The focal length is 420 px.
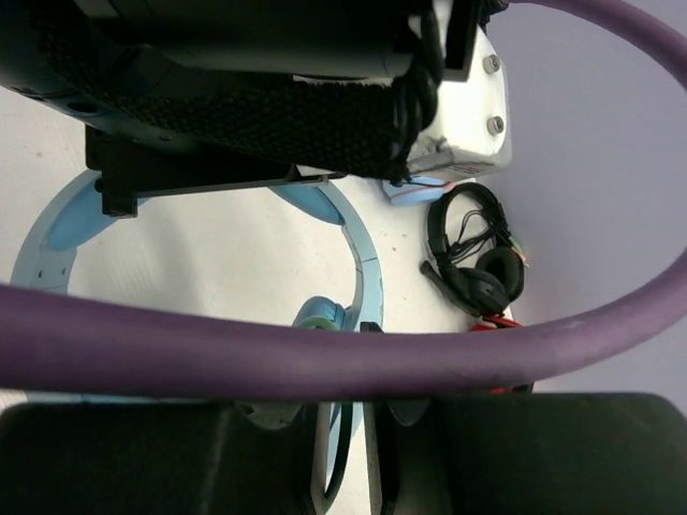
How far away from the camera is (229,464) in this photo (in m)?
0.036

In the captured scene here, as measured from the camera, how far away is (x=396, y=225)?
1.897 ft

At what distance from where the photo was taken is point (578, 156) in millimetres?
549

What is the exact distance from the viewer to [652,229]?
0.512 metres

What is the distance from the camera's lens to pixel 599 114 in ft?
1.679

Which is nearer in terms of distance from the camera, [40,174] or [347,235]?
[347,235]

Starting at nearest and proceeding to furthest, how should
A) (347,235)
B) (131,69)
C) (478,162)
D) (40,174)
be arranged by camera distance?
(131,69) → (478,162) → (347,235) → (40,174)

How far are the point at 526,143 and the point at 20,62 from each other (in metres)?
0.617

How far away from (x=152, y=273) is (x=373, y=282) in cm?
27.0

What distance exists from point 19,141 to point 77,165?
0.043 m

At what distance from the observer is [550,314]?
66.4 centimetres

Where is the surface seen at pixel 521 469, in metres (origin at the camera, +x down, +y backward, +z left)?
(0.015, -0.030, -0.012)

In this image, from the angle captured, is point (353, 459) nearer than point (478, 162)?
No

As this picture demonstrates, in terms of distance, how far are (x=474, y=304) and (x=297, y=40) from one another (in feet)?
1.892

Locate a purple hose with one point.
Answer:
(322, 359)

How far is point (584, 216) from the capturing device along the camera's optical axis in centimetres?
56.9

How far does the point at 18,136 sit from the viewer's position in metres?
0.344

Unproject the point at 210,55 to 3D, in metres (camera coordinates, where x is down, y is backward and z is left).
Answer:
(-0.032, -0.065, 0.021)
